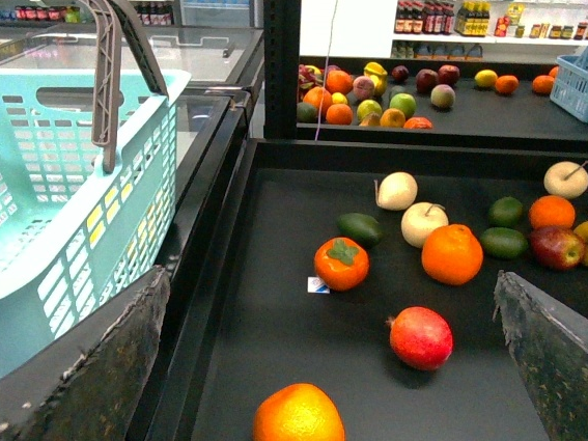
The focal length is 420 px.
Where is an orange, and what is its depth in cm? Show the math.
Position in the image: (298, 416)
Edges: (256, 411), (338, 411)
Apparent size = 338 - 256 = 82 px
True size ~ 8.8 cm
Distance from the camera = focal length * true size / apparent size = 420 * 8.8 / 82 = 45.1 cm
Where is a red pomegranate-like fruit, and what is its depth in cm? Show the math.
Position in the image: (420, 336)
Edges: (397, 355), (446, 321)
Apparent size = sqrt((446 - 397)**2 + (355 - 321)**2) = 60 px
True size ~ 7.7 cm
Distance from the camera = focal length * true size / apparent size = 420 * 7.7 / 60 = 53.9 cm
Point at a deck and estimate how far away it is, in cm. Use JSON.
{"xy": [275, 295], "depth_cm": 66.8}
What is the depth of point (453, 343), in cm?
59.1
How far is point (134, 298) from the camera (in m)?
0.085
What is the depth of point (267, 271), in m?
0.715
